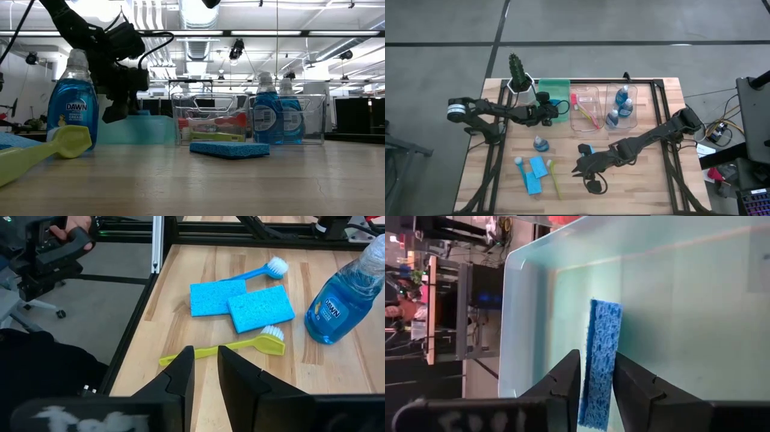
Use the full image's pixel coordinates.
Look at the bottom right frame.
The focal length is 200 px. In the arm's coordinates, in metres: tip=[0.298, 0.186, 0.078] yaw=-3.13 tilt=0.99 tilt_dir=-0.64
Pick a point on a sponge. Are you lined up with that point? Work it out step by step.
Sponge: pixel (602, 360)
Where the gripper would land, going straight down: (663, 360)
Offset right in the image ≈ 0.011 m (as if seen from straight overhead; perspective puts the point's pixel left of the landing spot)
Offset up in the image ≈ 0.000 m
Image right, in the arm's axes = (cos(yaw), sin(yaw)) = (cos(-3.13), sin(-3.13)) = (-1.000, -0.012)
Image up, in the arm's axes = (-sin(yaw), cos(yaw)) = (0.012, -1.000)
Move = offset right * image right + offset up * image up = 0.011 * (-1.000, -0.012) + 0.000 * (0.012, -1.000) = (-0.011, 0.000) m
Target = tip + move = (0.298, 0.186) + (-0.011, 0.000) = (0.287, 0.186) m
Length of the move = sqrt((-0.011)^2 + 0.000^2) = 0.011 m
Lined up (within 0.02 m)? 0.011 < 0.02, so yes
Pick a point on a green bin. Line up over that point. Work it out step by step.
Green bin: pixel (529, 306)
Where the gripper would land, going straight down: (663, 360)
Offset right in the image ≈ -0.159 m
Offset up in the image ≈ 0.073 m
Image right, in the arm's axes = (cos(yaw), sin(yaw)) = (cos(-3.13), sin(-3.13)) = (-1.000, -0.012)
Image up, in the arm's axes = (-sin(yaw), cos(yaw)) = (0.012, -1.000)
Move = offset right * image right + offset up * image up = -0.159 * (-1.000, -0.012) + 0.073 * (0.012, -1.000) = (0.160, -0.071) m
Target = tip + move = (0.298, 0.186) + (0.160, -0.071) = (0.458, 0.115) m
Length of the move = sqrt(0.160^2 + (-0.071)^2) = 0.175 m
Lined up before moving (within 0.02 m)? 0.175 >= 0.02, so no
